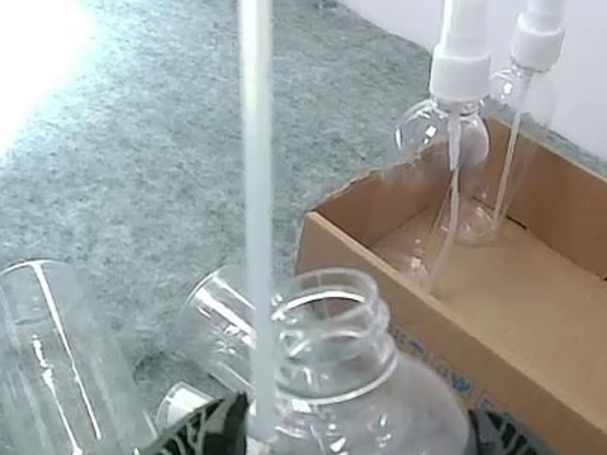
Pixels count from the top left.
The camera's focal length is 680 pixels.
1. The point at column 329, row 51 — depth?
535mm
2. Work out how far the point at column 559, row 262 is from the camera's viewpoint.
381mm
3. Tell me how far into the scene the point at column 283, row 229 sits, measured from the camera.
367mm
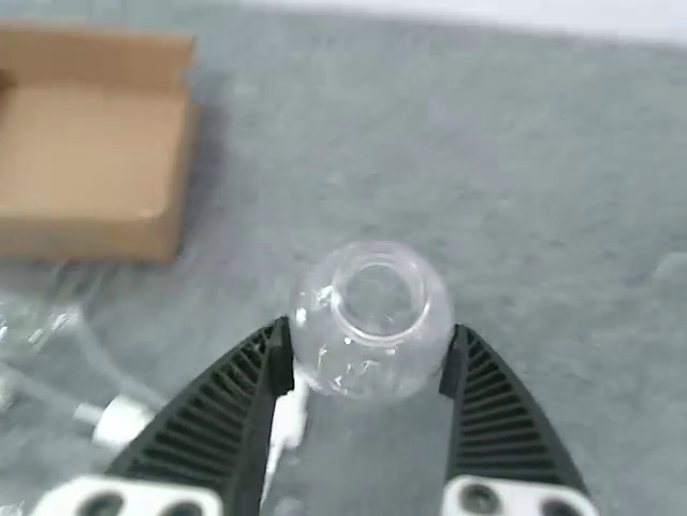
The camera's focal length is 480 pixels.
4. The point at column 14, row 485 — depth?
250mm
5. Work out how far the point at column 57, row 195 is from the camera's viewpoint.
345mm
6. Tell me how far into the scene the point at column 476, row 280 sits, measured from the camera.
359mm
